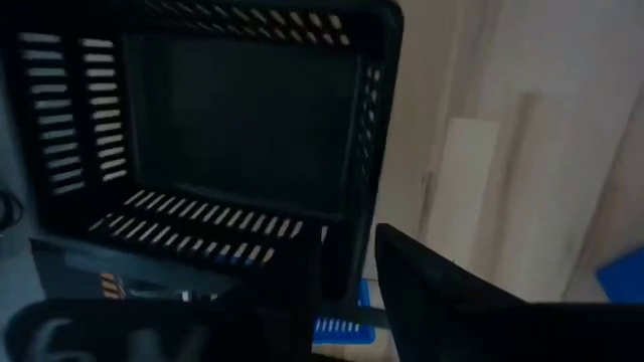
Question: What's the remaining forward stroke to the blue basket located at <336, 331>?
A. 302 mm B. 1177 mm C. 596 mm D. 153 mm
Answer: D. 153 mm

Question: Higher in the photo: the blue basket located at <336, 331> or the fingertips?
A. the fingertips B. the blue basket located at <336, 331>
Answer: A. the fingertips

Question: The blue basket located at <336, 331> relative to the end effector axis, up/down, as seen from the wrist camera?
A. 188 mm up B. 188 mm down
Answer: B. 188 mm down

